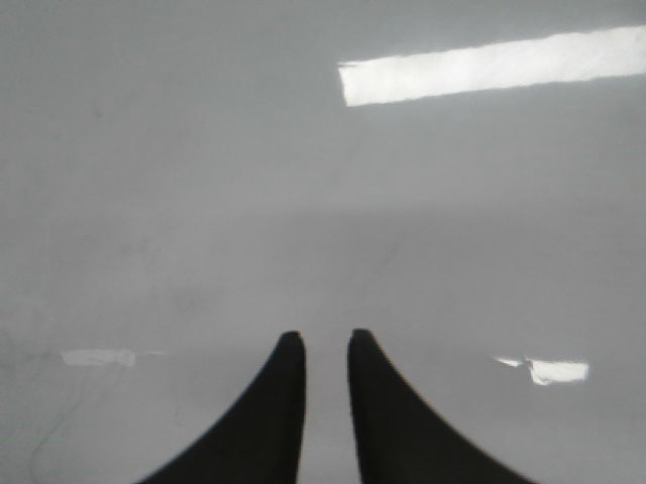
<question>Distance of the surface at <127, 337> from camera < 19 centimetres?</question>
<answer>no</answer>
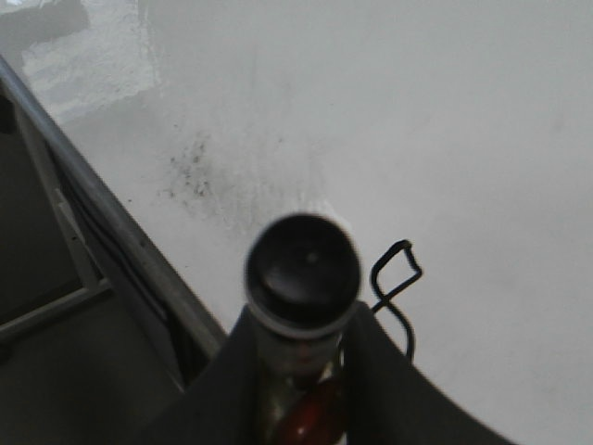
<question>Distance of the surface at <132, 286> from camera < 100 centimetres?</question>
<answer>yes</answer>
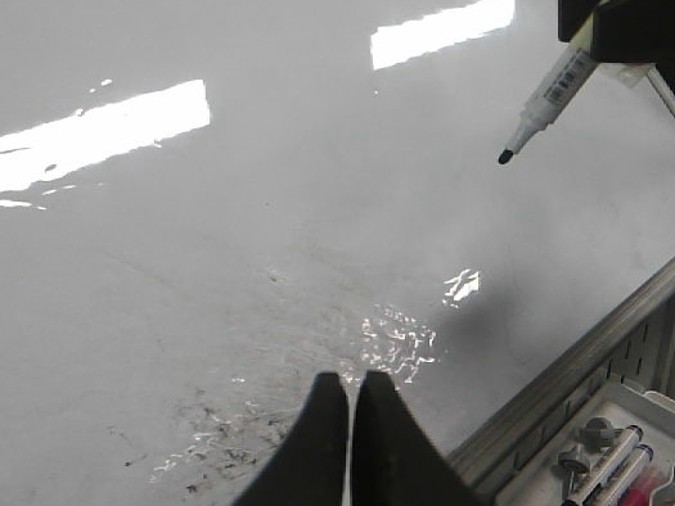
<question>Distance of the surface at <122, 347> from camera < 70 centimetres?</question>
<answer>yes</answer>
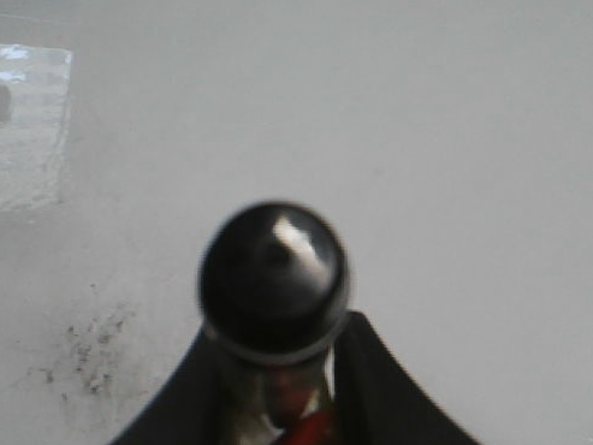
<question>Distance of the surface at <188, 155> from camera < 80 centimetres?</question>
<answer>yes</answer>
